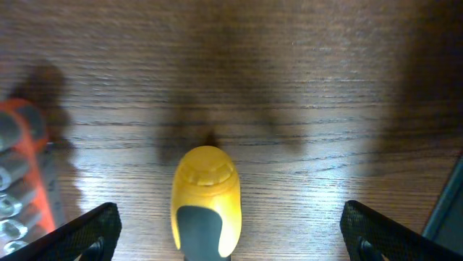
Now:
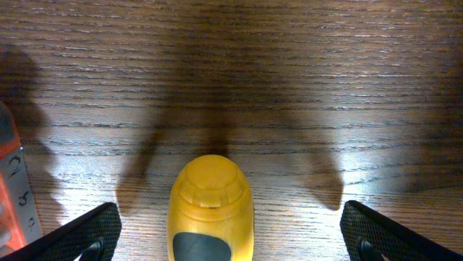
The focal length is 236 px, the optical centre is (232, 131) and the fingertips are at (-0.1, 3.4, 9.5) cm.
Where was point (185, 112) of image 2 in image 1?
[184, 112]
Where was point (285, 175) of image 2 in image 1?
[268, 163]
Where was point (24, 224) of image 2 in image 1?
[52, 207]
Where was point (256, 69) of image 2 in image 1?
[241, 77]
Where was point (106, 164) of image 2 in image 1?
[119, 156]
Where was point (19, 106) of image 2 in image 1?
[48, 109]
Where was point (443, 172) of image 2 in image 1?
[399, 158]
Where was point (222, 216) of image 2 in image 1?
[215, 192]
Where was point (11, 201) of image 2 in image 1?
[42, 188]
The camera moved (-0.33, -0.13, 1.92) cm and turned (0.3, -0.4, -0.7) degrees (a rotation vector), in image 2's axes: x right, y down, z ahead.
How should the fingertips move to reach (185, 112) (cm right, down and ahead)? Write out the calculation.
In image 1: (184, 112)
Lens distortion: small
With the camera's turn undone = (184, 112) rotated by (-0.3, 0.4, 0.7) degrees = (186, 113)
Shift in x = 186 - 185 = 1 px, too small to triangulate
Depth ≈ 8.4 cm
Right of the camera = (x - centre x) · depth / focal length = (185 - 232) · 8.4 / 236 = -1.7 cm
Down from the camera = (y - centre y) · depth / focal length = (112 - 131) · 8.4 / 236 = -0.7 cm
Offset = (right, down, depth) - fingertips = (-1.7, -0.7, 8.4) - (-0.1, 3.4, 9.5) = (-1.6, -4.1, -1.1) cm
Would closing now pinch that exact spot? no
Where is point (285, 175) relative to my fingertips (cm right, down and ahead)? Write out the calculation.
In image 1: (268, 163)
Lens distortion: small
With the camera's turn undone = (268, 163) rotated by (-0.3, 0.4, 0.7) degrees = (269, 165)
Shift in x = 269 - 285 = -16 px
Pixels from centre = 269 - 232 = 37 px
Depth = (focal length · move right - pixels from centre · move ahead) / shift = (236 · (-0.33) - 37 · 1.92) / (-16) = (-77.88 - 71.04) / (-16) = -148.92 / (-16) = 9.3 cm
Right of the camera = (x - centre x) · depth / focal length = (285 - 232) · 9.3 / 236 = 2.1 cm
Down from the camera = (y - centre y) · depth / focal length = (175 - 131) · 9.3 / 236 = 1.7 cm
Offset = (right, down, depth) - fingertips = (2.1, 1.7, 9.3) - (-0.1, 3.4, 9.5) = (2.2, -1.7, -0.2) cm
Would closing now pinch that exact spot? maybe
